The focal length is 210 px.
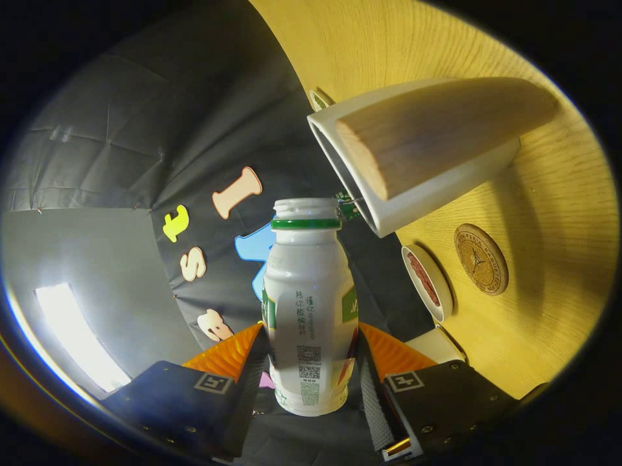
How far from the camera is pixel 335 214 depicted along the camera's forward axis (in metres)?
0.10

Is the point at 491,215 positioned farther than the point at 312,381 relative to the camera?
Yes

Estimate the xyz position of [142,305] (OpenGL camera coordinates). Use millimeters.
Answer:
(-1284, -608, -1144)

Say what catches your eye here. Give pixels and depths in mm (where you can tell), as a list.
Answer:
- table (547, 285)
- cup (424, 152)
- round cork coaster (481, 259): 164 mm
- small white dish (427, 282)

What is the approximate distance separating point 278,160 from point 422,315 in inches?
36.16

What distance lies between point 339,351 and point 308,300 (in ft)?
0.14

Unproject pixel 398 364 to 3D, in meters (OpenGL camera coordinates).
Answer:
(0.041, -0.070, -0.074)

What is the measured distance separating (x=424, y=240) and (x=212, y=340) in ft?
3.88

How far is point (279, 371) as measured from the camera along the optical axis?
100 millimetres

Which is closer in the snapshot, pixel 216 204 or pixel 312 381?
pixel 312 381

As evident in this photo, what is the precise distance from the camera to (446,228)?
0.23 metres

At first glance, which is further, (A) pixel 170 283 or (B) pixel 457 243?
(A) pixel 170 283

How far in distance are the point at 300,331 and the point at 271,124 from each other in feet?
3.13

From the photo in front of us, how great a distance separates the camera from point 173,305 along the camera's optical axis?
42.03 inches

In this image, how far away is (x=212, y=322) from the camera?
94.4 cm

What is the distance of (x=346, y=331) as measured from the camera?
101 mm

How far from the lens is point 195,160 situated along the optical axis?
928 mm

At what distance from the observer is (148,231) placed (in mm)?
1142
